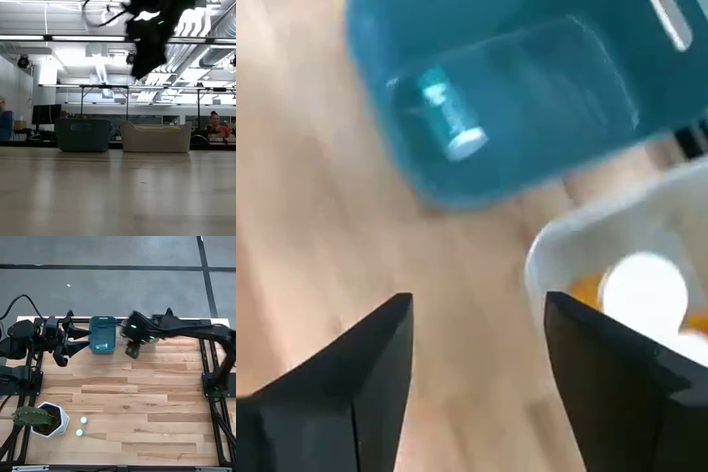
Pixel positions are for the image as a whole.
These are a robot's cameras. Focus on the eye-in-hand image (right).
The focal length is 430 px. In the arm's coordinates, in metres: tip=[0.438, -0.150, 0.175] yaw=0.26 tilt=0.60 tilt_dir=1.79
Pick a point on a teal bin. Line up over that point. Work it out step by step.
Teal bin: at (542, 92)
Going straight down, the gripper lands at: (453, 328)
Offset right in the picture ≈ 0.065 m
Offset up in the picture ≈ 0.169 m
Picture right, in the arm's axes = (cos(yaw), sin(yaw)) = (cos(0.26), sin(0.26)) = (0.966, 0.257)
Picture up, in the arm's axes = (-sin(yaw), cos(yaw)) = (-0.257, 0.966)
Move = offset right × picture right + offset up × picture up = 0.065 × (0.966, 0.257) + 0.169 × (-0.257, 0.966) = (0.019, 0.180) m
Goal = tip + move = (0.438, -0.150) + (0.019, 0.180) = (0.457, 0.030) m
Length of the move = √(0.019² + 0.180²) = 0.181 m
Already lined up (within 0.02 m)? 0.181 ≥ 0.02, so no
